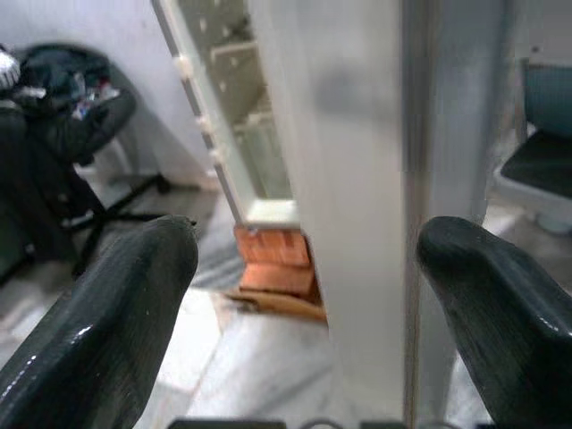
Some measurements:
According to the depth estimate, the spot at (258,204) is 97 centimetres from the camera.
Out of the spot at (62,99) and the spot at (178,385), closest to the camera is the spot at (178,385).
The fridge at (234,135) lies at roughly 86 centimetres from the camera.
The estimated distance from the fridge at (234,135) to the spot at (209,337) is 53 centimetres.
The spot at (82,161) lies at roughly 103 centimetres from the camera.
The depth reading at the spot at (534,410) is 7 centimetres.
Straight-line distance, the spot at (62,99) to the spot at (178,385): 85 centimetres.
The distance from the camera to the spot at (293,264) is 102 centimetres.
